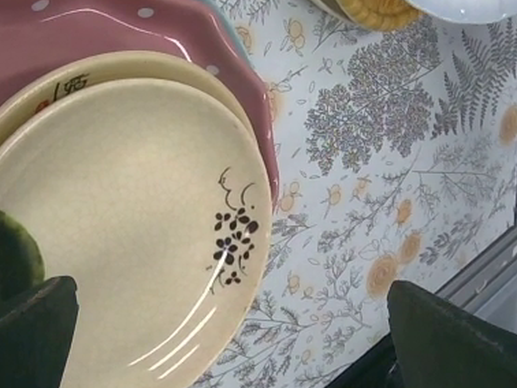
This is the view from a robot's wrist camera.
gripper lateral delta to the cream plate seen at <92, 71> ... left by 4.7cm
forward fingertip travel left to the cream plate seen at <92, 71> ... 7.4cm
